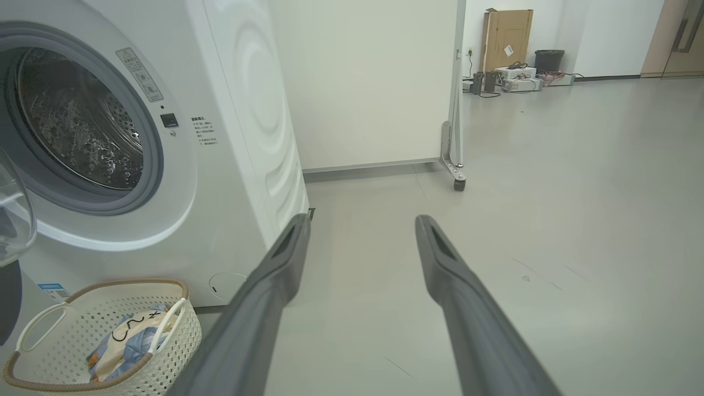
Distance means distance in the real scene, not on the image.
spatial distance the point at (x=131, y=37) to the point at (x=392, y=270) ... 67 centimetres
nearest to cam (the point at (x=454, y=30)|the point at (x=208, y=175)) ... The point at (x=208, y=175)
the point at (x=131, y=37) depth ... 34 centimetres
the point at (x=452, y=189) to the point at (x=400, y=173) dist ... 24 centimetres
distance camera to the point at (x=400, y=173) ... 119 centimetres
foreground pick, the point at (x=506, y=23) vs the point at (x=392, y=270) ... The point at (x=392, y=270)
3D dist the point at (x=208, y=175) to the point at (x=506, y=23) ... 309 centimetres
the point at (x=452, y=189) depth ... 103 centimetres
